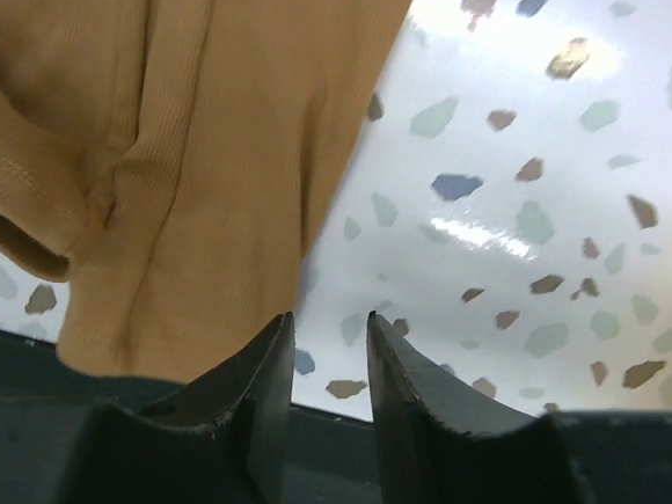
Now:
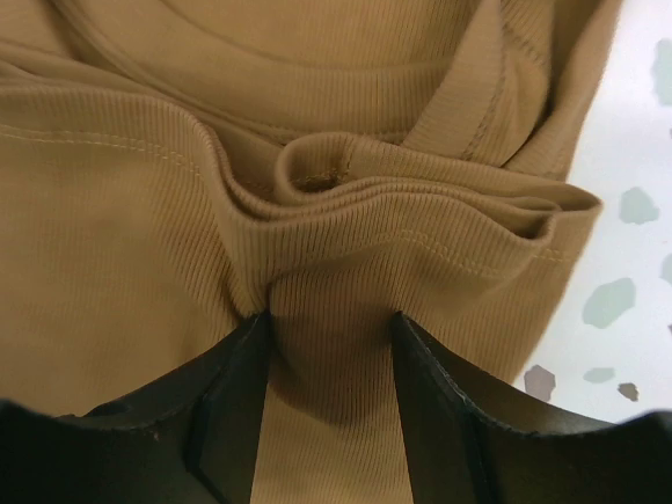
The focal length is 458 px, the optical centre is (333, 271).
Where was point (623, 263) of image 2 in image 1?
out of view
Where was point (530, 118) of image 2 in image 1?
out of view
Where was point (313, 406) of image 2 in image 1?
out of view
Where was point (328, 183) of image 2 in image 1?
out of view
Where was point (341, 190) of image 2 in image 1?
out of view
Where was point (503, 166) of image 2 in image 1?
out of view
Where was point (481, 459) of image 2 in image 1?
on the gripper
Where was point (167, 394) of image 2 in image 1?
on the gripper
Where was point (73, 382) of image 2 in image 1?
out of view
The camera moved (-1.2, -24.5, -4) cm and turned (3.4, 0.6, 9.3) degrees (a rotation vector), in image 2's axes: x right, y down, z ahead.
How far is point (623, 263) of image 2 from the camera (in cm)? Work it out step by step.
Match in image 1: out of view, so can't triangulate
Depth ≈ 15.9 cm
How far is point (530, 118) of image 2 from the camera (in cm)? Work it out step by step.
Match in image 1: out of view, so can't triangulate
Depth ≈ 12.7 cm
